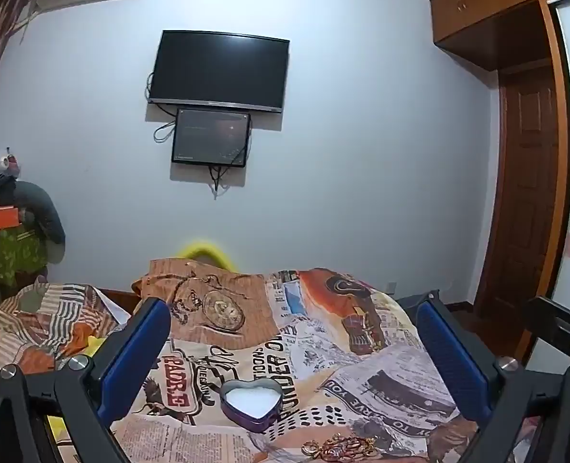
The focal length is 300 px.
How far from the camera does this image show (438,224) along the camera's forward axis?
1896mm

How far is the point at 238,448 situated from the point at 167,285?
0.52 m

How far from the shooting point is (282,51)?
140.6 centimetres

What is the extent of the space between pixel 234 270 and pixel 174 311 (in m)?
0.96

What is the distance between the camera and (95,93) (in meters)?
1.30

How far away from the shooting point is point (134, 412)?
352 millimetres

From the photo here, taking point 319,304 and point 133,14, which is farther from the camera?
point 133,14

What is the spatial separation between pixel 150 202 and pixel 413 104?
5.706 feet

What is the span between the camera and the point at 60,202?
4.511 feet

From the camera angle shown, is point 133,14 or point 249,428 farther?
point 133,14

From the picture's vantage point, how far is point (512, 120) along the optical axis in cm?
161.4

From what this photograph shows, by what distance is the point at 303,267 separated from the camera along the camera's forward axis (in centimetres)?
175.2

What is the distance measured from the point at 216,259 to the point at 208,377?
1177 mm

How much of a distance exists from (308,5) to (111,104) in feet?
4.34

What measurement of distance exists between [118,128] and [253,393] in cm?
153.8

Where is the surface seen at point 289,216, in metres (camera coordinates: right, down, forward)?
(0.023, -0.087, 1.669)

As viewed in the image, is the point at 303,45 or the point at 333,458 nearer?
the point at 333,458

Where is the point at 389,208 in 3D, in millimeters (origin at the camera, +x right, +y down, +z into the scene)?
(665, -143, 1788)

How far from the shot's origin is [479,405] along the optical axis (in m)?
0.06

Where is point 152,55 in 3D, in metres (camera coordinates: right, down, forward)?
(-0.764, -0.984, 1.330)

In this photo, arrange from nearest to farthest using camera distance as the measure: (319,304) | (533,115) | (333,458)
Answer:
(333,458) < (319,304) < (533,115)

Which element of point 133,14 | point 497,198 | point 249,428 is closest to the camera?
point 249,428

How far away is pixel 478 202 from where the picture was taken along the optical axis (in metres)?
1.94
